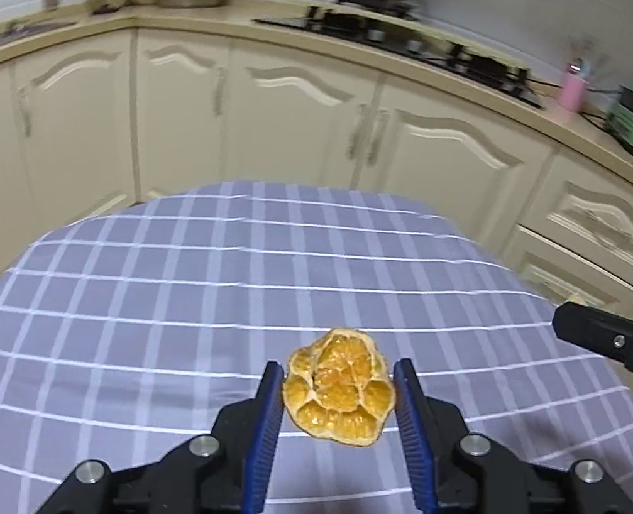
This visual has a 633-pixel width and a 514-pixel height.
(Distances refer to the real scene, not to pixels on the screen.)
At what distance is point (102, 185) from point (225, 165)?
18.50 inches

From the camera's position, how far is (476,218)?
0.856 m

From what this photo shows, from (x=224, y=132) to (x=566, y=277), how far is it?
99.2 centimetres

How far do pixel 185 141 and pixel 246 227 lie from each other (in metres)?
0.932

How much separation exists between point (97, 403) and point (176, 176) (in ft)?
3.771

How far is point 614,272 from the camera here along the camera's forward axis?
29.07 inches

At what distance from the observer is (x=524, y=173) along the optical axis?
0.745 meters

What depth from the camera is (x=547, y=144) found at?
2.254 feet

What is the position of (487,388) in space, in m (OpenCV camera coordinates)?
(0.118, 0.090, 0.239)

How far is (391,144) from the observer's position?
0.858 m

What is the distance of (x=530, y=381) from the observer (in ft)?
0.810

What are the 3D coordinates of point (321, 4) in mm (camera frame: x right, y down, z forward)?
(5, -667, 867)

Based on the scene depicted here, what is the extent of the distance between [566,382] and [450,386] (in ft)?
0.361

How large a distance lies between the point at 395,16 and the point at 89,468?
3.658 feet

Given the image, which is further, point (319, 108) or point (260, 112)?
point (260, 112)

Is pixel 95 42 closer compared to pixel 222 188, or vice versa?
pixel 222 188

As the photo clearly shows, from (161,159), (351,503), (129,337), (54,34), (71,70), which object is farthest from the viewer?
(161,159)

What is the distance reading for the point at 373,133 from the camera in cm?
86.2

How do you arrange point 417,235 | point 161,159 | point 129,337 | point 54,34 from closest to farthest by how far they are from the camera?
point 129,337
point 417,235
point 54,34
point 161,159

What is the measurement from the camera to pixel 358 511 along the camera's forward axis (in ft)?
0.550

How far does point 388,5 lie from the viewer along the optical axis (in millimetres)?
823

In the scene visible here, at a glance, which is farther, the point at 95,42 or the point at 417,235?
the point at 95,42

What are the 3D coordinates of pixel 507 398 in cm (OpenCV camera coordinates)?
(13.3, 9.8, 23.3)
